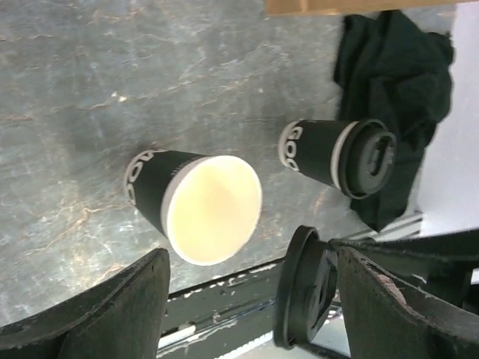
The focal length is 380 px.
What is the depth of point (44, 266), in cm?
32.3
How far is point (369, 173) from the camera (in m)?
0.40
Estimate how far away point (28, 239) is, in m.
0.31
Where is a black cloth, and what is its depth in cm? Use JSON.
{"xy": [395, 58], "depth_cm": 52.6}
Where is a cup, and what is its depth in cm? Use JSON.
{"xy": [193, 191], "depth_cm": 27.3}
